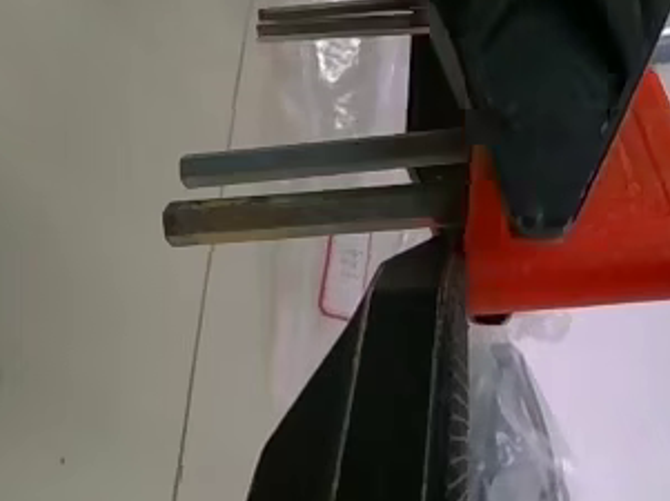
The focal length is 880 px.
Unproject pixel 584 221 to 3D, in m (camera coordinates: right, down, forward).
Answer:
(0.027, -0.003, 0.093)

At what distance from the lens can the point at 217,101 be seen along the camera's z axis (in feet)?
1.321

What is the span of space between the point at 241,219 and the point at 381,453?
57mm

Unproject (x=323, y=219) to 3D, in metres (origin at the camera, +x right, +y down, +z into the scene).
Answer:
(-0.001, -0.004, 0.111)

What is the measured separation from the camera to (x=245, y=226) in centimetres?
11.7

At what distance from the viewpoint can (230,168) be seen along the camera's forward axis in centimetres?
11.7

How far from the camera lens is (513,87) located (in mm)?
76

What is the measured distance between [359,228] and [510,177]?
3.1 centimetres

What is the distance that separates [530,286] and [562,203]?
11mm

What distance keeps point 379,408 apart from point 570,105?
31 mm

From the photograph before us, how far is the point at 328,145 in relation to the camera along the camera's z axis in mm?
116

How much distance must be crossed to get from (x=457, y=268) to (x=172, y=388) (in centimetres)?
26.3

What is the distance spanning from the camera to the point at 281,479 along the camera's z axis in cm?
6.7

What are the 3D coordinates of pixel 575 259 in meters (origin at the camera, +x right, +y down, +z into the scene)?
(0.025, 0.001, 0.090)

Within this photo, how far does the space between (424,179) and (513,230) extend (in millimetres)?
25

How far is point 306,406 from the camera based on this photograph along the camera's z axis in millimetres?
72

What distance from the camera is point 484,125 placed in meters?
0.079

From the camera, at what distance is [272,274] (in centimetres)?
42.7
